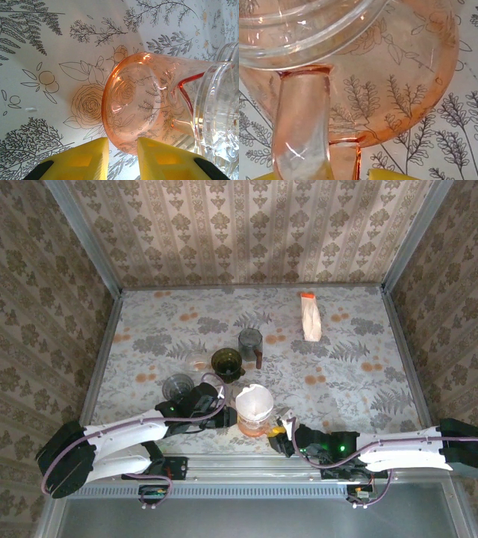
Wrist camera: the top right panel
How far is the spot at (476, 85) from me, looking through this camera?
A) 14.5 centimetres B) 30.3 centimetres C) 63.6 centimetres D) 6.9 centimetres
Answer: A
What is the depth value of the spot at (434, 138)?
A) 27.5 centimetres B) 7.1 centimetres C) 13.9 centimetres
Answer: C
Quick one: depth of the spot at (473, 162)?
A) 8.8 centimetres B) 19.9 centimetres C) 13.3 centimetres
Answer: C
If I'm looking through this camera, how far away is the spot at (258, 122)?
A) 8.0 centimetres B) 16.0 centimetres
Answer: B
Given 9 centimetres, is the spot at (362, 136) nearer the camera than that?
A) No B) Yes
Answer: A
